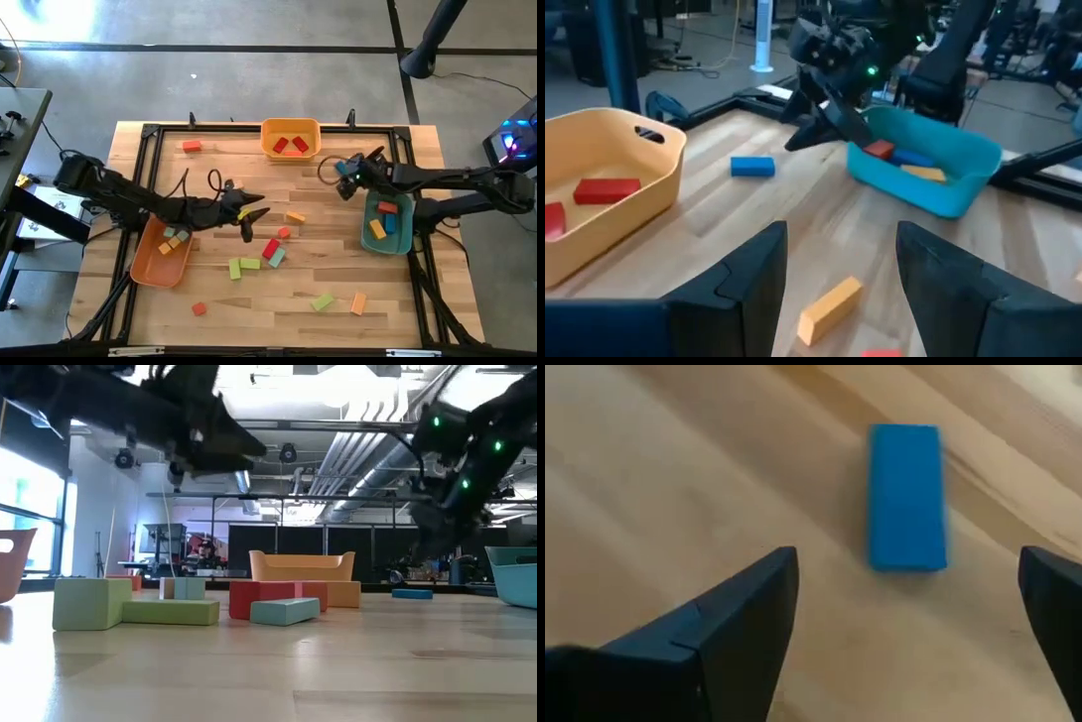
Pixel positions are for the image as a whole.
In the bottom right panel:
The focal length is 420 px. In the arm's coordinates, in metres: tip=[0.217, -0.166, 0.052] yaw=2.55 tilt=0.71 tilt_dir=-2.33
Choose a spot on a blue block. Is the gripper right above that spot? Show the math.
Blue block: at (906, 497)
Going straight down, the gripper lands at: (878, 589)
Gap right in the picture: about 0.009 m
Gap up in the picture: about 0.034 m
Picture right, in the arm's axes = (cos(yaw), sin(yaw)) = (cos(2.55), sin(2.55)) = (-0.830, 0.558)
Picture up, in the arm's axes = (-sin(yaw), cos(yaw)) = (-0.558, -0.830)
Move = gap right * picture right + gap up * picture up = 0.009 * (-0.830, 0.558) + 0.034 * (-0.558, -0.830) = (-0.026, -0.023) m
New position = tip + move = (0.217, -0.166) + (-0.026, -0.023) = (0.191, -0.189) m
Distance to move = sqrt((-0.026)^2 + (-0.023)^2) = 0.035 m
Lined up (within 0.02 m)? 0.035 >= 0.02, so no
